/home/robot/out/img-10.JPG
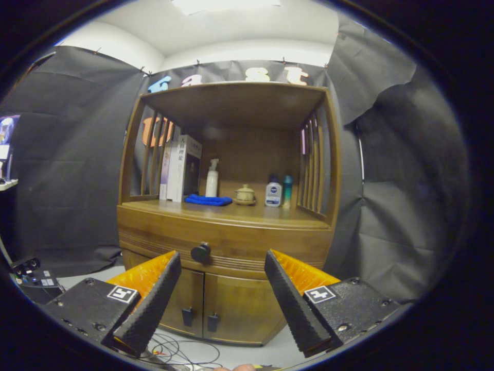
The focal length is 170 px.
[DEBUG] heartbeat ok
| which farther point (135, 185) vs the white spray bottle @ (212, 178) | point (135, 185) |
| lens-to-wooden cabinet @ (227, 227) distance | 32.8cm |
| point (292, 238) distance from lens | 31.5cm |
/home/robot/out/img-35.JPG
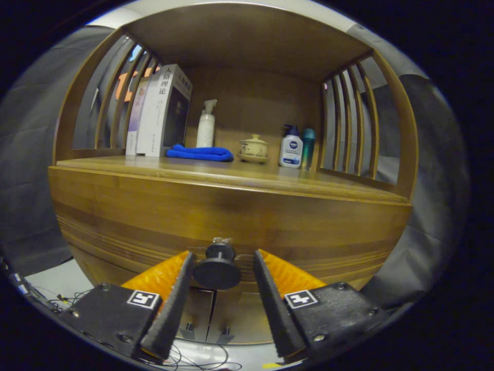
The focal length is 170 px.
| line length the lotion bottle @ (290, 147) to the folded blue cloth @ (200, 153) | 25.1cm |
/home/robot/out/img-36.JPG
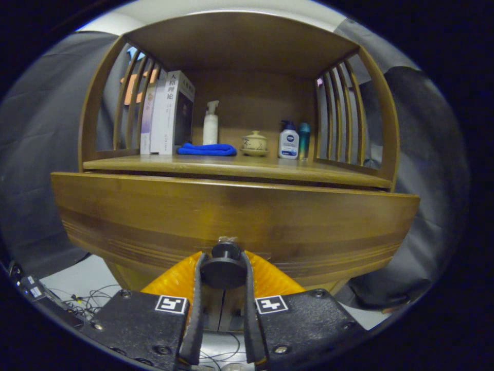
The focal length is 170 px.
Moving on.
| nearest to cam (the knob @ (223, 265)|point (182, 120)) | the knob @ (223, 265) |
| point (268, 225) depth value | 14.4cm |
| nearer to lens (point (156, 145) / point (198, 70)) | point (156, 145) |
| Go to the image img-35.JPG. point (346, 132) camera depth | 32.8cm |
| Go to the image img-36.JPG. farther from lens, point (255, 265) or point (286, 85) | point (286, 85) |
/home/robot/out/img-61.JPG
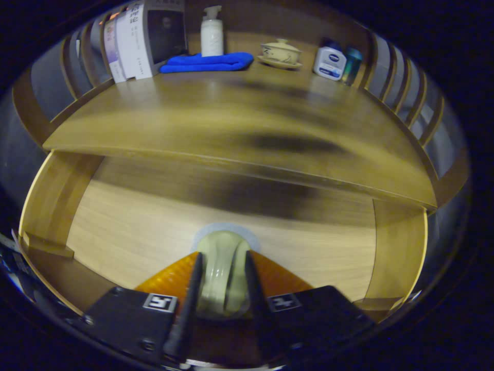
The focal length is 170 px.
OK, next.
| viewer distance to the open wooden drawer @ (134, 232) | 15.7cm |
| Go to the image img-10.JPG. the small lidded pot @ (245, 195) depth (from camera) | 60.1cm |
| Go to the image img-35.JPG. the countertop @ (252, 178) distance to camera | 14.7cm |
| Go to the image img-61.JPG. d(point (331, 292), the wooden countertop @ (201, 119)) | 14.9cm |
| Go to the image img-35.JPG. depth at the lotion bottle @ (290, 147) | 44.1cm |
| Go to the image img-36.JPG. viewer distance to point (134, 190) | 13.1cm |
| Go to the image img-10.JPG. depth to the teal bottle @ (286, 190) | 64.6cm |
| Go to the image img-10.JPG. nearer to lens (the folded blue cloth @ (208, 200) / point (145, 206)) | point (145, 206) |
